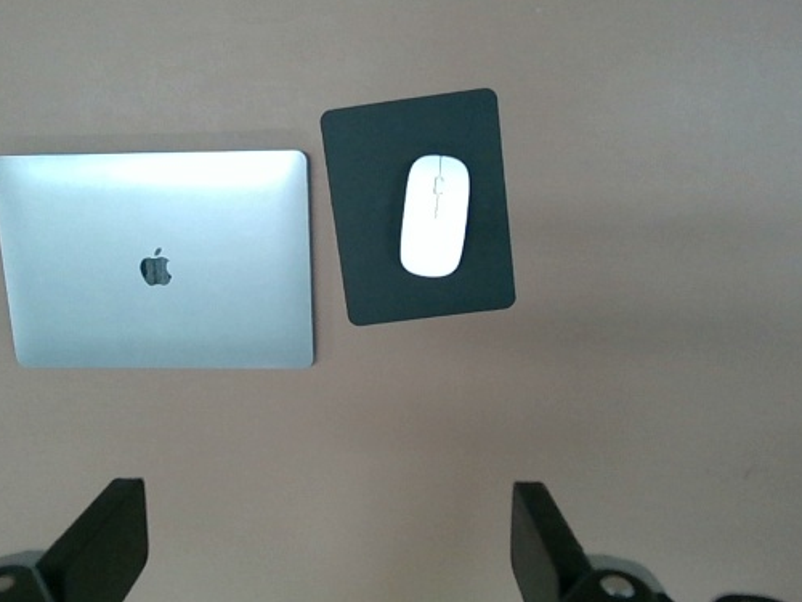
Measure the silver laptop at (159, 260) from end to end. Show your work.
Physical span ≈ 30.4 cm
Endpoints: (4, 263), (310, 258)
Span in the image = √((310 - 4)² + (263 - 258)²) = 306 px
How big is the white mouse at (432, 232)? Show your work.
Physical span ≈ 11.1 cm
Endpoints: (427, 277), (442, 156)
Span in the image = √((442 - 427)² + (277 - 156)²) = 122 px
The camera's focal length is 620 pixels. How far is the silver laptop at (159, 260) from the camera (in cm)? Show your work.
Distance from the camera = focal length · physical span / span in the image = 620 · 30.4 / 306 = 61.6 cm
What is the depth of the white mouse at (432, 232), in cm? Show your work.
Distance from the camera = focal length · physical span / span in the image = 620 · 11.1 / 122 = 56.4 cm
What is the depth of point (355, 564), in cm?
66.9
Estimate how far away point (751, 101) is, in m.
0.561
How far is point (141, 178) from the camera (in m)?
0.586
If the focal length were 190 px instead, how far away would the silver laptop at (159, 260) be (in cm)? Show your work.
Distance from the camera = focal length · physical span / span in the image = 190 · 30.4 / 306 = 18.9 cm
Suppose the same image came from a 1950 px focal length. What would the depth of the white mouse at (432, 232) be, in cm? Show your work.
Distance from the camera = focal length · physical span / span in the image = 1950 · 11.1 / 122 = 177.4 cm
